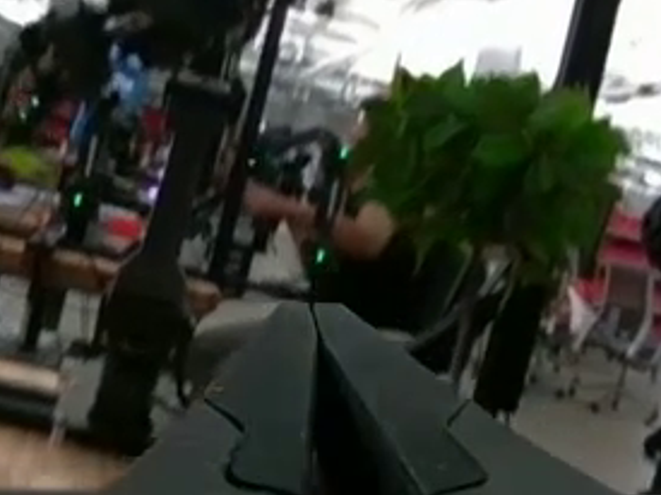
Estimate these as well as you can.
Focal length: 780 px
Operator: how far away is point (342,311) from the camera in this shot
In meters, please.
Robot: 0.101 m.
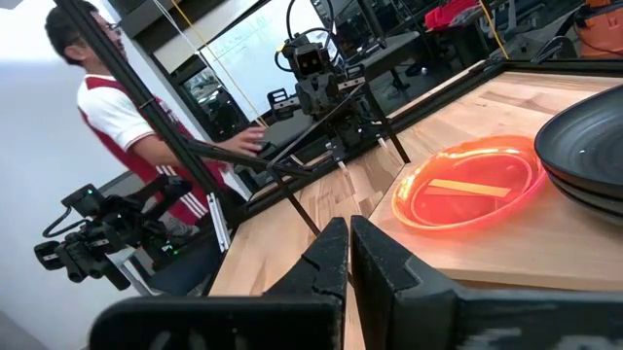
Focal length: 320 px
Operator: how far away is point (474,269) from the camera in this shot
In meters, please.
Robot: 0.248 m.
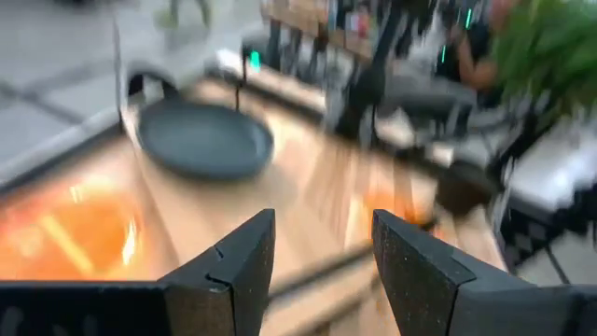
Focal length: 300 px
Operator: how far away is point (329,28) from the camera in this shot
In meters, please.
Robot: 1.610 m.
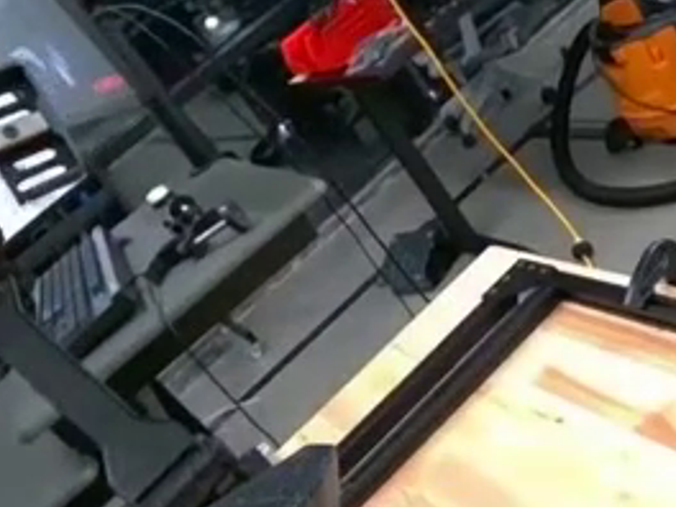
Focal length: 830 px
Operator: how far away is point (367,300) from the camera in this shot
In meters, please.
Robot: 3.393 m.
